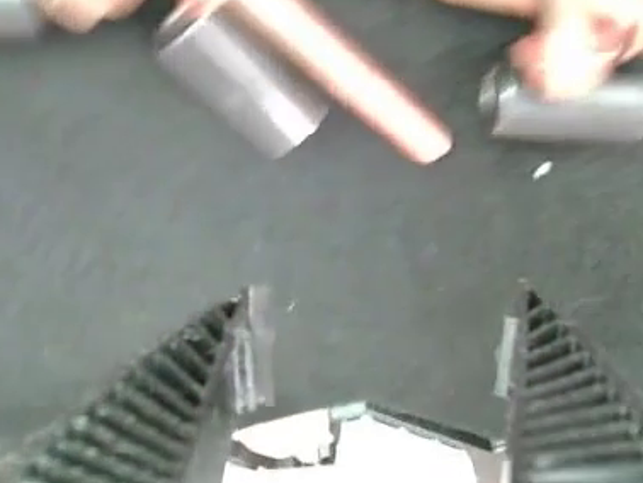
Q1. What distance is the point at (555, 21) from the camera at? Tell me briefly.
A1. The camera is 15cm from the point at (555, 21).

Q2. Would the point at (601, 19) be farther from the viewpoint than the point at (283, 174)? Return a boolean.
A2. false

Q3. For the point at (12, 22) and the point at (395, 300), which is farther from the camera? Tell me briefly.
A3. The farther one is the point at (395, 300).

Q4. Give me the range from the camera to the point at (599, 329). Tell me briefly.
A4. Looks like 23cm.

